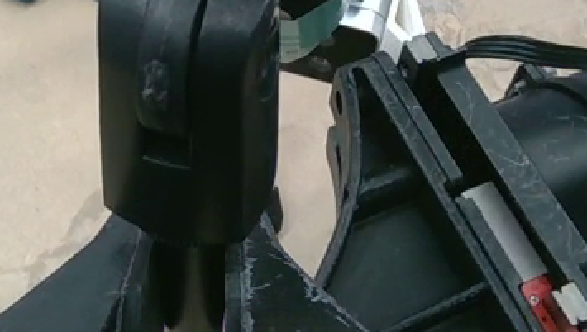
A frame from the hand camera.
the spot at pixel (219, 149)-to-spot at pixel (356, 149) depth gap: 0.122m.
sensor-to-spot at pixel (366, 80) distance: 0.208m.
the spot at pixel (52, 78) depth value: 0.466m.
